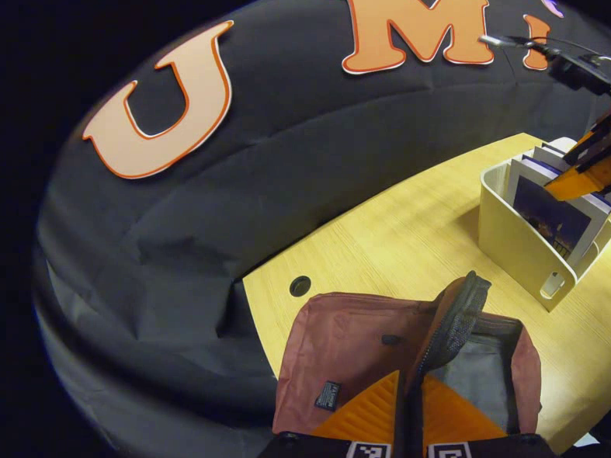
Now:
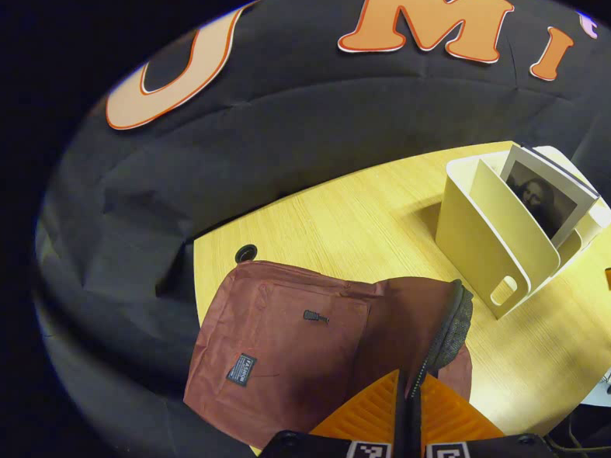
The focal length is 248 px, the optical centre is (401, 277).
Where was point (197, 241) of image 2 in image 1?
[246, 278]
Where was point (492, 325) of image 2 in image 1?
[546, 319]
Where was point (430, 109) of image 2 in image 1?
[443, 118]
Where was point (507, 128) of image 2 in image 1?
[517, 121]
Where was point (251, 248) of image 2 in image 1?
[304, 279]
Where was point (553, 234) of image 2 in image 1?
[587, 224]
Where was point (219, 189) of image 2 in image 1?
[258, 226]
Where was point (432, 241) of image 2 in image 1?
[476, 246]
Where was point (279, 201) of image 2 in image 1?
[319, 229]
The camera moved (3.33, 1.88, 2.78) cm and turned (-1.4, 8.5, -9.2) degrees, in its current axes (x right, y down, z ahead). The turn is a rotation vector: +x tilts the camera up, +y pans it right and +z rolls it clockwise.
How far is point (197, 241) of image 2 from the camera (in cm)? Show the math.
Match in image 1: (246, 278)
Lens distortion: too large to triangulate
Estimated depth ≈ 47.1 cm
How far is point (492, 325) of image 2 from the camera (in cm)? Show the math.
Match in image 1: (546, 319)
Lens distortion: too large to triangulate
Estimated depth ≈ 41.5 cm
